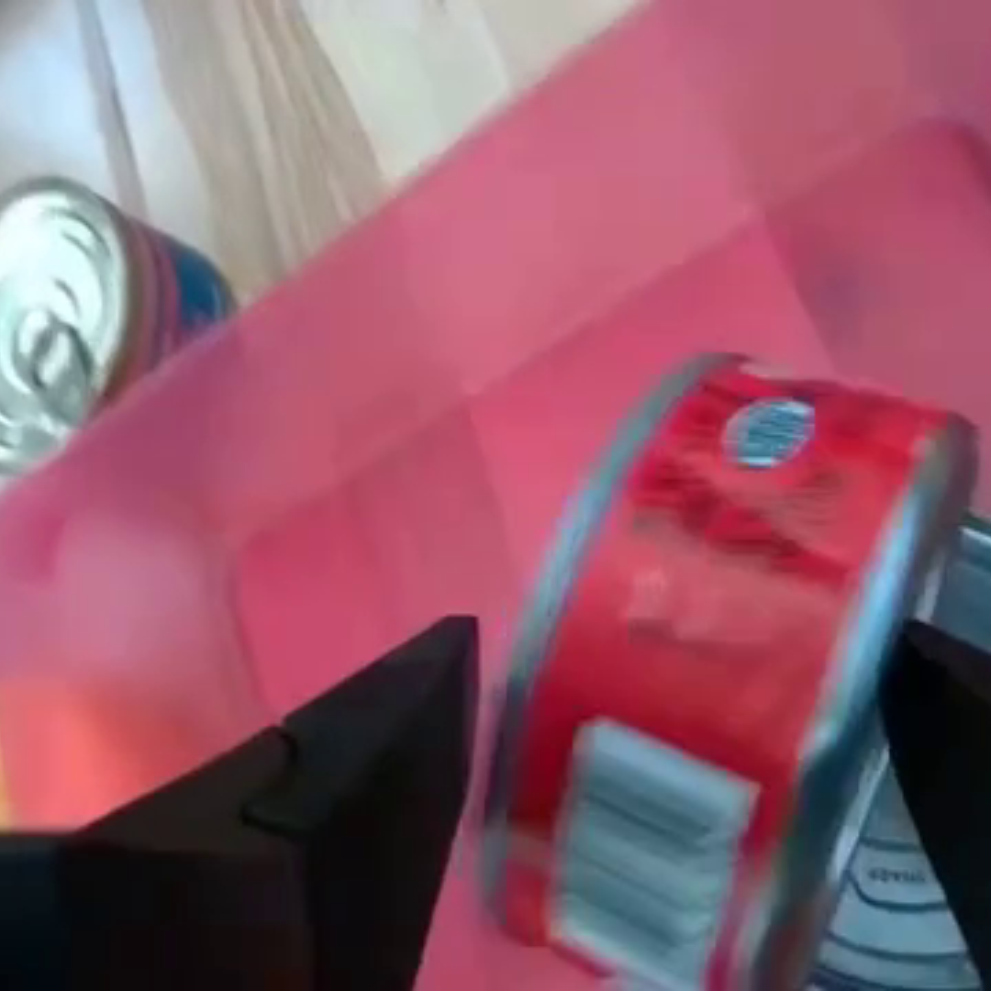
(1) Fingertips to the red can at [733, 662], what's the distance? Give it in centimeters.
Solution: 2.5 centimeters
